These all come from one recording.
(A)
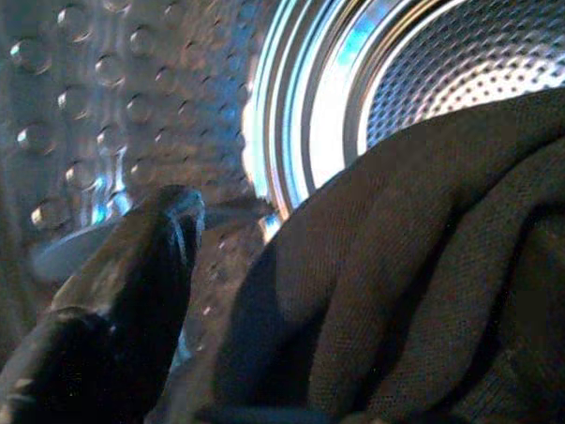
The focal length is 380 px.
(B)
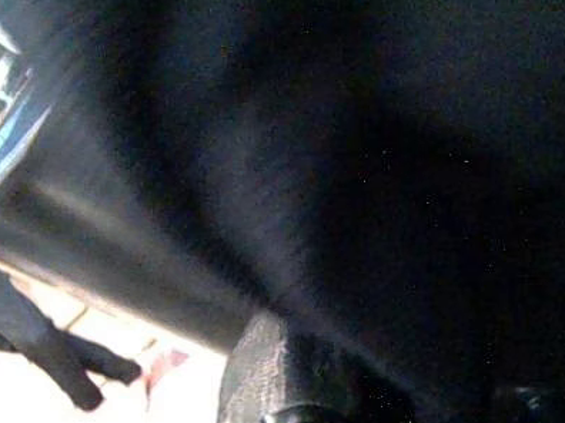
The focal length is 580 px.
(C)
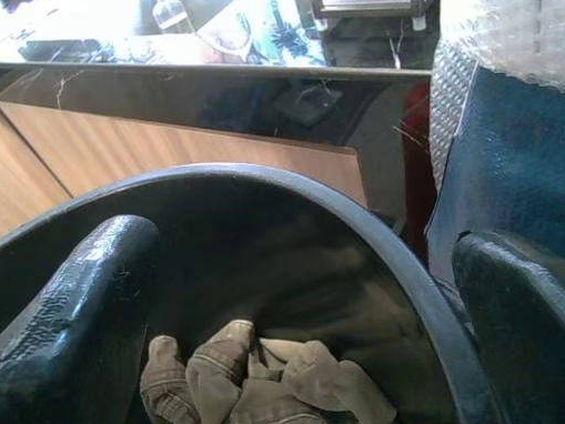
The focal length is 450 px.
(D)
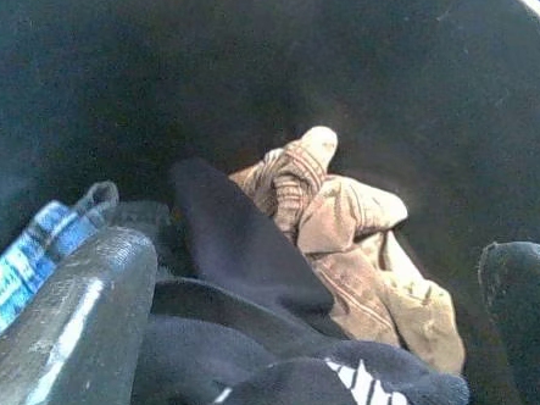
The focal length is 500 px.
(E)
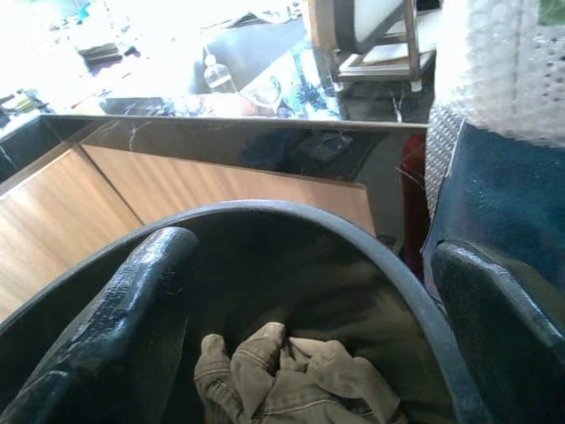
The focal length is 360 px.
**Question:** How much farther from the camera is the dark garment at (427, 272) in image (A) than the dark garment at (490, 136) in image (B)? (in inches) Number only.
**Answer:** 0.9

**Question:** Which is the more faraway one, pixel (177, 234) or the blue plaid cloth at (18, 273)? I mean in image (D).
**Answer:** pixel (177, 234)

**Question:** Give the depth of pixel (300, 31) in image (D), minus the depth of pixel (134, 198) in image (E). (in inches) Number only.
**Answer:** -31.6

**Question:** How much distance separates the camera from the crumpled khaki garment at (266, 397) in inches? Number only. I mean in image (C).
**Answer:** 11.5

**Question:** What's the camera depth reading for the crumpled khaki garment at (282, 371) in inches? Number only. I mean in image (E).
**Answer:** 11.8

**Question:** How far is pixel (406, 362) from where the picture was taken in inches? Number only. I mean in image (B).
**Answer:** 2.2

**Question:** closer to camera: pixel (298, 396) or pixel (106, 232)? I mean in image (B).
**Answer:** pixel (298, 396)

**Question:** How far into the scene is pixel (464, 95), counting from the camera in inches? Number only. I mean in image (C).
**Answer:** 12.0

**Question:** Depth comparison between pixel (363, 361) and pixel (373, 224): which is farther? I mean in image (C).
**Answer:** pixel (363, 361)

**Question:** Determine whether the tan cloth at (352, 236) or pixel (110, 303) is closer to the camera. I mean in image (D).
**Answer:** pixel (110, 303)

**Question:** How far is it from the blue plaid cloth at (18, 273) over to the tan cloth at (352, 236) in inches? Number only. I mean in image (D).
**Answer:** 7.3

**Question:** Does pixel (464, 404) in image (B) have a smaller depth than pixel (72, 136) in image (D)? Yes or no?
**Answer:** Yes

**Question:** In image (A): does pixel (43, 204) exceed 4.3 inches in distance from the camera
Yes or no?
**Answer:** Yes

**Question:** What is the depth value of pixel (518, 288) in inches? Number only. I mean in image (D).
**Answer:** 3.6

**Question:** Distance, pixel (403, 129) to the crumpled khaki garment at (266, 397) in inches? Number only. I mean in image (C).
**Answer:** 10.6

